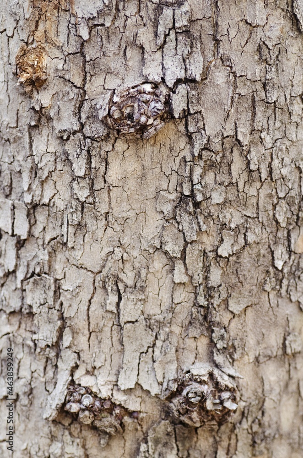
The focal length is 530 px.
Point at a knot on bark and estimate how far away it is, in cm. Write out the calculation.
Pixel: (95, 410)
Endpoints: (67, 395), (121, 423)
Span in pixels = √((121 − 67)² + (423 − 395)²) = 61 px
Physical span ≈ 5.0 cm
Depth = focal length × physical span / span in pixels = 530 × 5.0 / 61 = 43.4 cm
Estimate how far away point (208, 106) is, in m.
0.422
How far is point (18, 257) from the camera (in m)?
0.452
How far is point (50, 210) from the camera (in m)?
0.440
